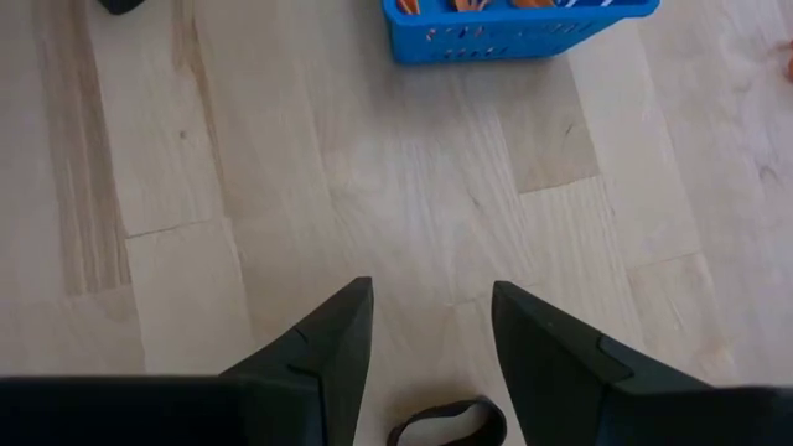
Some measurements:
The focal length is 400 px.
Operator: How far is the blue basket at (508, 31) from the end of the gripper fingers in mm? A rough figure will do.
Robot: 123 mm
